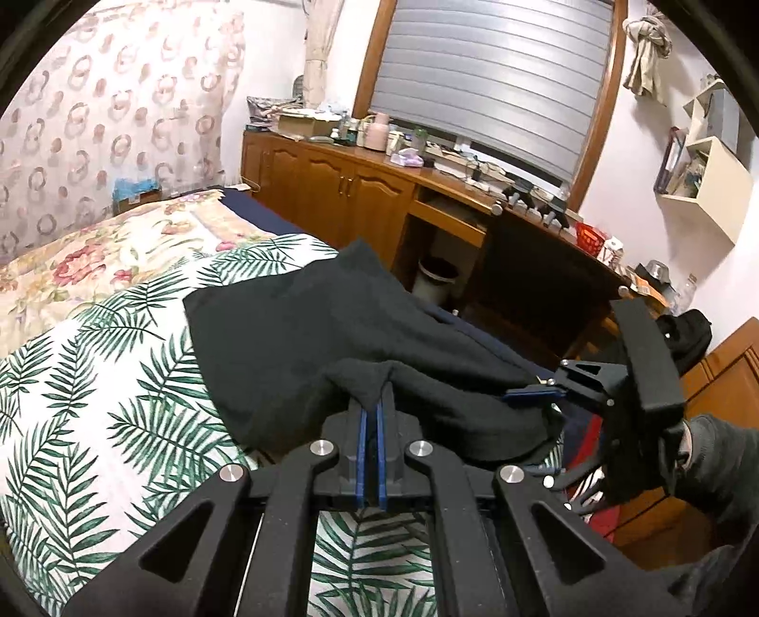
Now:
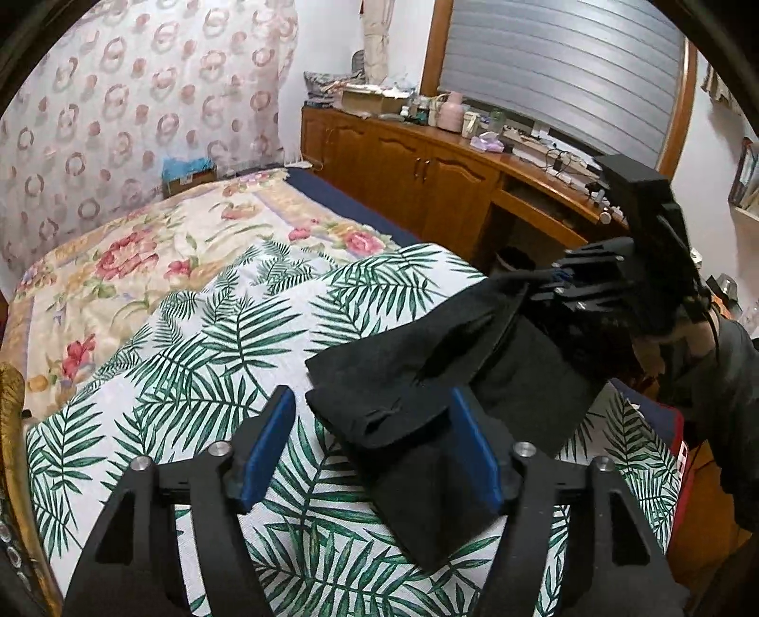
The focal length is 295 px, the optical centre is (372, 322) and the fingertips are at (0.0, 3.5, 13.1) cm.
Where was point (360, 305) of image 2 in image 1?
[230, 271]
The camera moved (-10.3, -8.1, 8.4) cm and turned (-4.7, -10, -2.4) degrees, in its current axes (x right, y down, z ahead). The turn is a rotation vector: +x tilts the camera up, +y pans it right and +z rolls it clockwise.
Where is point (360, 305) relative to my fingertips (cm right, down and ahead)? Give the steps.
Match in image 1: (230, 271)
Lens distortion: too large to triangulate
Depth ~ 26.8 cm
Right of the camera = (x - centre x) * depth / focal length = (360 - 372) * 26.8 / 295 = -1.1 cm
Down from the camera = (y - centre y) * depth / focal length = (305 - 322) * 26.8 / 295 = -1.5 cm
From the fingertips = (right, down, depth) - fingertips = (-1.1, -1.5, 26.8) - (0.0, 3.5, 13.1) = (-1.1, -5.0, 13.7) cm
Between the fingers? no
